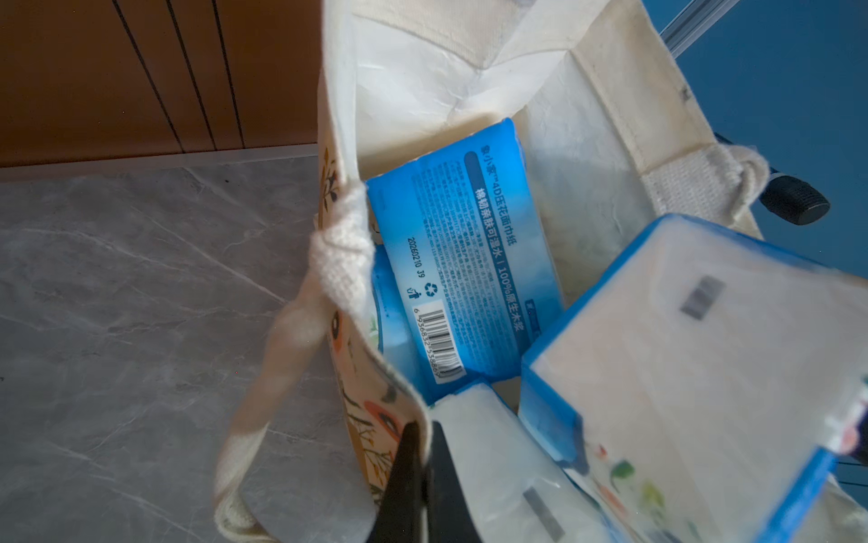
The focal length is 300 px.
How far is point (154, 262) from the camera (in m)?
0.340
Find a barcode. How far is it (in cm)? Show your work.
Location: (432, 321)
Endpoints: (425, 303), (452, 380)
Size in pixels = √((452 - 425)² + (380 - 303)²) = 82 px
Actual size ≈ 4.9 cm
Depth = focal length × actual size / size in pixels = 300 × 4.9 / 82 = 17.9 cm
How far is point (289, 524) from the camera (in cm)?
30.7
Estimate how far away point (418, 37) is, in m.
0.122
